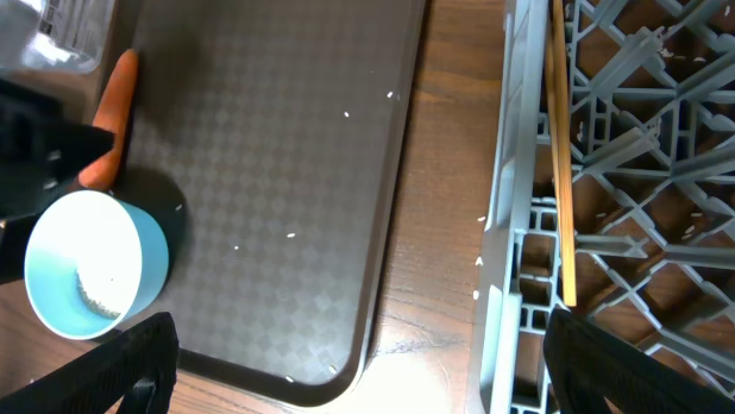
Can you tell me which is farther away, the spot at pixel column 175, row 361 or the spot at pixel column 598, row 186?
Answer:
spot at pixel column 598, row 186
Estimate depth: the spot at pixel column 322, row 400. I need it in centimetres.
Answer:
29.9
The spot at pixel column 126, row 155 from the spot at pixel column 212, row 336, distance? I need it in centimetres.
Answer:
19.2
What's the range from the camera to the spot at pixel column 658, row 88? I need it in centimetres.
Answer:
26.1
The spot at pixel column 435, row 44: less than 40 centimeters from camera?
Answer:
yes
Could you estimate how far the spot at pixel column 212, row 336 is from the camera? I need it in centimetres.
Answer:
33.0
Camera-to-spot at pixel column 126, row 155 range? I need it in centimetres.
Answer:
36.6
